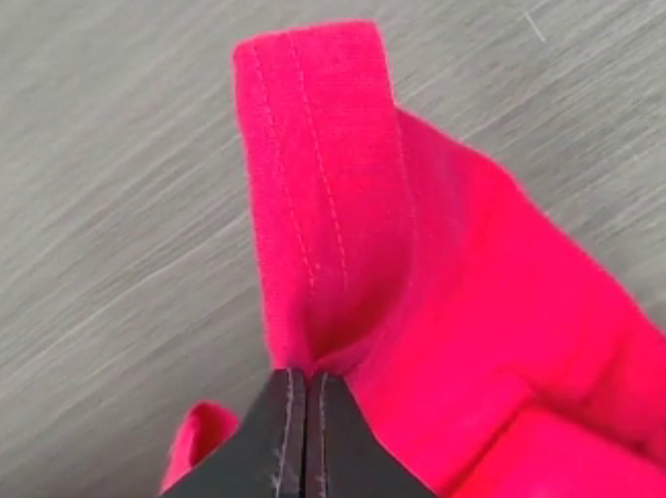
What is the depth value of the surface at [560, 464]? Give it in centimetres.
approx. 28.9cm
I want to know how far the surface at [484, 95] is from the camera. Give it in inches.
approx. 13.6in
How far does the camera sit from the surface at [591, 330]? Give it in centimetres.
approx. 30.5cm
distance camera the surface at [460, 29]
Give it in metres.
approx. 0.350m
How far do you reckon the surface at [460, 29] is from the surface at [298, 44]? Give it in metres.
approx. 0.217m
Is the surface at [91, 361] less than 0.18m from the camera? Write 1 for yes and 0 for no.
0
